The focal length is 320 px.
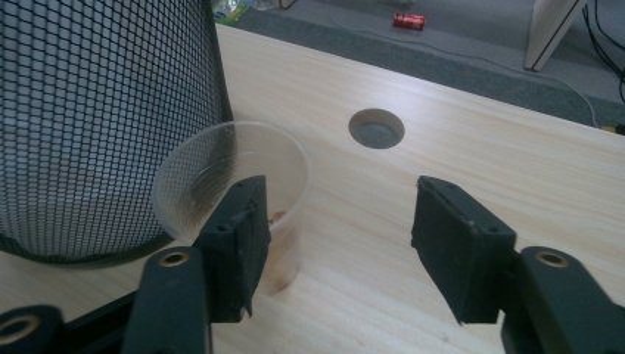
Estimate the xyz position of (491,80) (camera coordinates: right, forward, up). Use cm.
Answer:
(72.5, 128.5, 38.9)

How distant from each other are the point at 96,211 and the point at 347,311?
0.536 feet

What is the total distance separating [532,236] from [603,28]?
1842mm

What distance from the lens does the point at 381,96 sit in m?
0.33

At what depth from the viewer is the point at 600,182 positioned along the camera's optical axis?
26.8 centimetres

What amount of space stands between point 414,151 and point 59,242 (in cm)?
26.7

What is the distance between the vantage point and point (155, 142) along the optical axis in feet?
0.59

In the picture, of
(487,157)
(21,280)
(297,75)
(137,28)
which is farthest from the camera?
(297,75)

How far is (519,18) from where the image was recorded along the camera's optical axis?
1521 millimetres

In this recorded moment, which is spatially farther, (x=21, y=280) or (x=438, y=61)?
(x=438, y=61)

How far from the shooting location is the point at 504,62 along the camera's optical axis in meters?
1.34

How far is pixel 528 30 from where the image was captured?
1.47 metres

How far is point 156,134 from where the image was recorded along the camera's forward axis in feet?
0.58

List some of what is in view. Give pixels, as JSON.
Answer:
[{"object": "clear plastic cup", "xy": [285, 250]}, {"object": "black mesh wastebasket", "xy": [103, 117]}]

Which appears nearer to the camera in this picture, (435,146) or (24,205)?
(24,205)

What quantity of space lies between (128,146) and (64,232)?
6.6cm

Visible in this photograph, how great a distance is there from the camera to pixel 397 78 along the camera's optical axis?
0.34m

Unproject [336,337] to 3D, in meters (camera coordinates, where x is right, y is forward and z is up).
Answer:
(0.016, 0.203, -0.102)
